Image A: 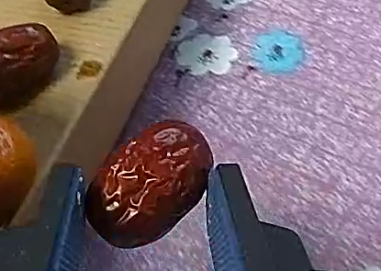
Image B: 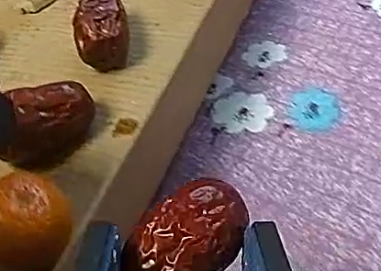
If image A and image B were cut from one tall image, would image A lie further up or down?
Down.

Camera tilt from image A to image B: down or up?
Up.

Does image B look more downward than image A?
No.

